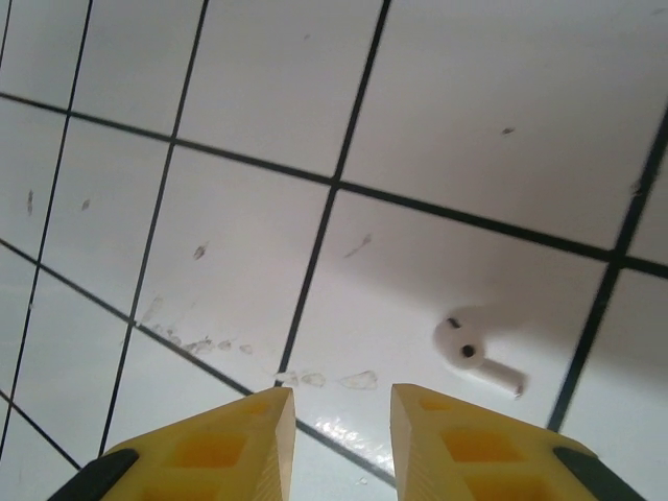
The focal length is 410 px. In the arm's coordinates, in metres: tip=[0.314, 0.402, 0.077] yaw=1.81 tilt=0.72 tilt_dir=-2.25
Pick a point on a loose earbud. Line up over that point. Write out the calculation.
Loose earbud: pixel (470, 350)
Where the gripper would land: (425, 362)
Offset right in the picture ≈ 0.016 m
Offset up in the picture ≈ 0.005 m
Picture right, in the arm's axes = (cos(yaw), sin(yaw)) = (cos(1.81), sin(1.81)) = (-0.237, 0.972)
Picture up, in the arm's axes = (-sin(yaw), cos(yaw)) = (-0.972, -0.237)
Move = offset right · picture right + offset up · picture up = 0.016 · (-0.237, 0.972) + 0.005 · (-0.972, -0.237) = (-0.009, 0.014) m
Target = tip + move = (0.314, 0.402) + (-0.009, 0.014) = (0.305, 0.416) m
Length of the move = √((-0.009)² + 0.014²) = 0.017 m
Already lined up (within 0.02 m)? 0.017 < 0.02, so yes
